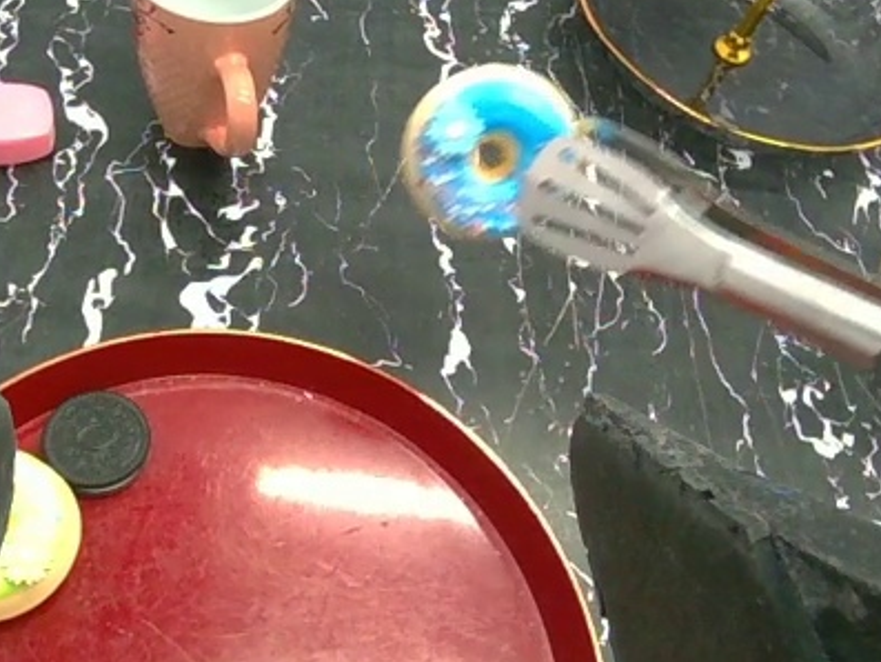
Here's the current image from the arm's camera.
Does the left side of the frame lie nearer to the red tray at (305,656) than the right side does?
yes
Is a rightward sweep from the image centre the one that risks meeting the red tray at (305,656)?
no
